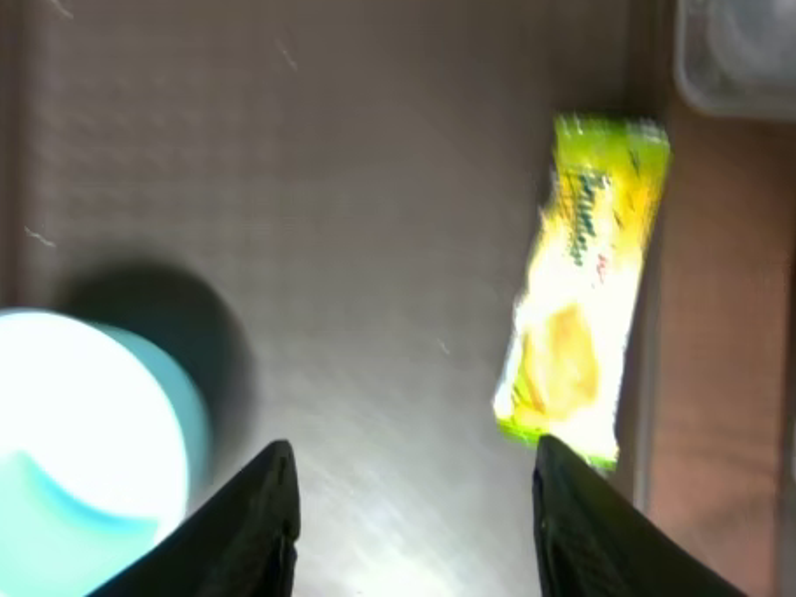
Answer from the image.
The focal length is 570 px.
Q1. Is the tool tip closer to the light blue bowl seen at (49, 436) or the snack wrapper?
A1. The snack wrapper — that one's closer.

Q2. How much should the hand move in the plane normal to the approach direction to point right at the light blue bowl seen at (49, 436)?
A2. Shift 17.1 cm to the left and 11.0 cm down.

